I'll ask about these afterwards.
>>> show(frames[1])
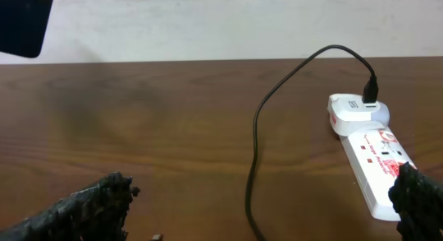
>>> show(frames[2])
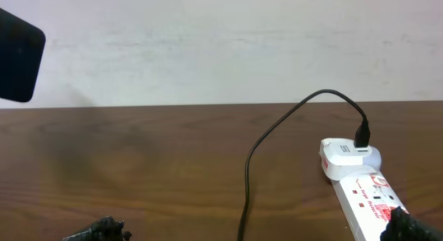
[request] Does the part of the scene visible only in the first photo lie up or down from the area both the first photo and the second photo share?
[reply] Down
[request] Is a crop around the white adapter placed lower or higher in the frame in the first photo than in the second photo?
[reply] Higher
